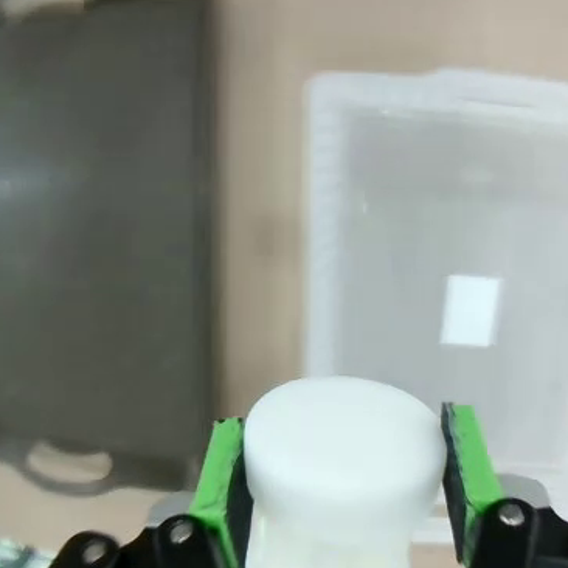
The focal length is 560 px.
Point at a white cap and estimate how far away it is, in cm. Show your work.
Location: (343, 452)
Edges: (245, 460), (444, 460)
Span in pixels = 444 - 245 = 199 px
True span ~ 4.8 cm
Depth = focal length * true span / span in pixels = 560 * 4.8 / 199 = 13.5 cm
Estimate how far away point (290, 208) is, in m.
0.377
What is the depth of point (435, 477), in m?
0.130
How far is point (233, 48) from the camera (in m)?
0.345
